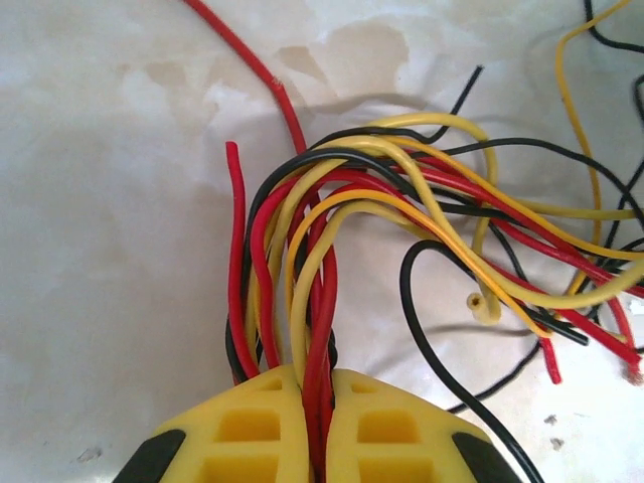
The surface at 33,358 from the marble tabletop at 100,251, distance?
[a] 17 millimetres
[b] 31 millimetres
[b] 31 millimetres
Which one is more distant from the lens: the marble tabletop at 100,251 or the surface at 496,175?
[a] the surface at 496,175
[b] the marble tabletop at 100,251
[a] the surface at 496,175
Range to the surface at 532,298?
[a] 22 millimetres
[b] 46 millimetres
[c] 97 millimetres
[c] 97 millimetres
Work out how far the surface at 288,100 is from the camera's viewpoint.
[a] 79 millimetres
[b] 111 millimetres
[b] 111 millimetres
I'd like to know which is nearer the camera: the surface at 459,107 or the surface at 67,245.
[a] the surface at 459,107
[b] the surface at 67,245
[b] the surface at 67,245
